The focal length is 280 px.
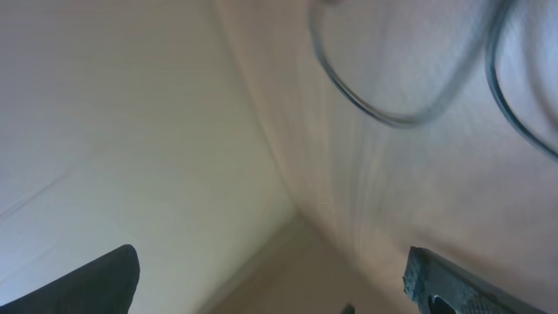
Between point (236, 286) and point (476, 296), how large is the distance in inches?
41.98

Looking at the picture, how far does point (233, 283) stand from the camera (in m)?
1.03

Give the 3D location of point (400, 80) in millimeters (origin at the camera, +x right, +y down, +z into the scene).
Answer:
(86, -52, 195)

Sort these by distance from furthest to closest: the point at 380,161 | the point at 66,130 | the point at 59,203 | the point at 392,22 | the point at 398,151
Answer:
the point at 59,203, the point at 66,130, the point at 380,161, the point at 398,151, the point at 392,22

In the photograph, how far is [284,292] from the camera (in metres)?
0.98

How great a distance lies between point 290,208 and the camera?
3.317 feet

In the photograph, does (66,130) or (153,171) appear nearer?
(66,130)

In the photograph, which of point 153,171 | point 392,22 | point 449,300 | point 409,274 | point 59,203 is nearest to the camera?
point 449,300

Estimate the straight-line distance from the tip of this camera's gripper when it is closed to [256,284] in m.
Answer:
1.01

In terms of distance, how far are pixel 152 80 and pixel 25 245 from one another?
28.4 centimetres

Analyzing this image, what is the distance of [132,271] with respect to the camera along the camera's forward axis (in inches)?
3.57

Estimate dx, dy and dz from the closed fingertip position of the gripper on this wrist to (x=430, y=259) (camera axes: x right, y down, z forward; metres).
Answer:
(0.046, -0.004, -0.012)

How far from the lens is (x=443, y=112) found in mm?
185

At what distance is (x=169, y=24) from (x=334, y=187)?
0.35 metres

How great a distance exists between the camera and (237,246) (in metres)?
0.90

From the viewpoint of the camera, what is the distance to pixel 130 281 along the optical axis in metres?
0.09

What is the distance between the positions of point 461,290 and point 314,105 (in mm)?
275

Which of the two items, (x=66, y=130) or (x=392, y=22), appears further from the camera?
(x=66, y=130)

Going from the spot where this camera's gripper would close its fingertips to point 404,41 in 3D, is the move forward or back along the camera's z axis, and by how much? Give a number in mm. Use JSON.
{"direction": "forward", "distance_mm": 75}

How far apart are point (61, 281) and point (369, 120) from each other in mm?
246

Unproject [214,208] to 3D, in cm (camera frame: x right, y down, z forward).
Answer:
(-14.4, 12.4, 66.4)

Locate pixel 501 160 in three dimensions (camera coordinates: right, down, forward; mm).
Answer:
(140, 2, 174)

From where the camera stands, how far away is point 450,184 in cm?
23.1

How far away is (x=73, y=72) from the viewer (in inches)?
11.33

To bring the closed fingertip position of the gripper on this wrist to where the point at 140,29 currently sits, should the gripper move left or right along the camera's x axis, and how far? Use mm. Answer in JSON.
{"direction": "left", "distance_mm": 147}

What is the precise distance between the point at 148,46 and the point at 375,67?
256 mm

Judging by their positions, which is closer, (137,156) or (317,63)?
(317,63)
